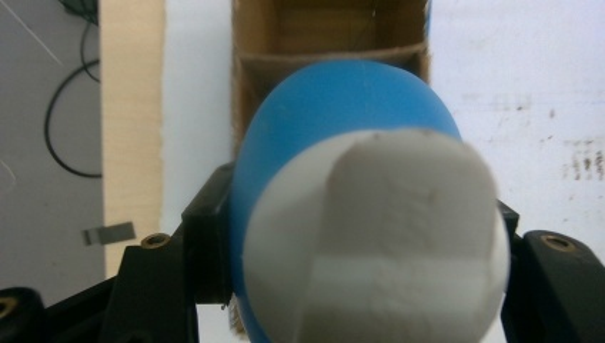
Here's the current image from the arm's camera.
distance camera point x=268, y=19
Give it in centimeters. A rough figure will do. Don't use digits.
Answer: Twenty-five centimetres.
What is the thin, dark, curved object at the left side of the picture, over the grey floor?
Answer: It looks like a black cable.
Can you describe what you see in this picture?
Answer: My black gripper is holding a blue and white object, which looks like a bottle, up close to the camera, above a pale work surface with an open cardboard box on it and a grey floor off to the left.
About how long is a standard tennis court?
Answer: A standard tennis court is about 24 metres long.
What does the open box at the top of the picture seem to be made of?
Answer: It seems to be made of brown cardboard.
